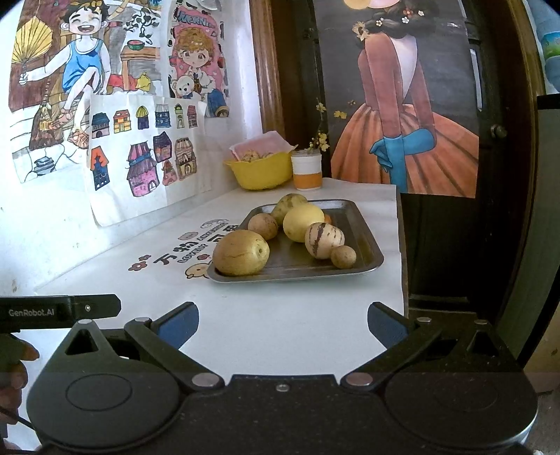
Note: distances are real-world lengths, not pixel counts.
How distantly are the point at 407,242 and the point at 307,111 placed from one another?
0.67 metres

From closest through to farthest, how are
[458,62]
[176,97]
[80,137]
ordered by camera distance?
1. [80,137]
2. [176,97]
3. [458,62]

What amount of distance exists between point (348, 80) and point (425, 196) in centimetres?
52.8

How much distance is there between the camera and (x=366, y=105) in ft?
2.76

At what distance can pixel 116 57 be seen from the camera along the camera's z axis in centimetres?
34.9

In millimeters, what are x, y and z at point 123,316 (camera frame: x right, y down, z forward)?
(-177, 83, 242)

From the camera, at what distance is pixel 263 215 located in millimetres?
402

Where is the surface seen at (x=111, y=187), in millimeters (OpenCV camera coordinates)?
(-332, -104, 420)

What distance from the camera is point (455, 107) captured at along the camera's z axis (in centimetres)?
70.4

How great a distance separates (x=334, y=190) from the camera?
26.36 inches

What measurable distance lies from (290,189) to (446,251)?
719 mm

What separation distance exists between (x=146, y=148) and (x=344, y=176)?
747mm

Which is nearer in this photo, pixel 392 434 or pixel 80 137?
pixel 392 434

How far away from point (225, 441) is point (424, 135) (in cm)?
102.0

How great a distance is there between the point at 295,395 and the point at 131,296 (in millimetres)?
297

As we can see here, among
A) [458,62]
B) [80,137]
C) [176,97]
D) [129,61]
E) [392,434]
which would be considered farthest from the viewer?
[458,62]

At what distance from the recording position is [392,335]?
0.09m

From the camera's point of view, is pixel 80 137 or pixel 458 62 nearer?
pixel 80 137

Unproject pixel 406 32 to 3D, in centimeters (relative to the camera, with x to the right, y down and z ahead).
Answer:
(45.2, -76.7, 64.7)

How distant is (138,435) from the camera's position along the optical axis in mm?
34

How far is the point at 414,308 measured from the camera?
3.577 ft

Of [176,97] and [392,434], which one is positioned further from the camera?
[176,97]

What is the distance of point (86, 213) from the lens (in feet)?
1.23
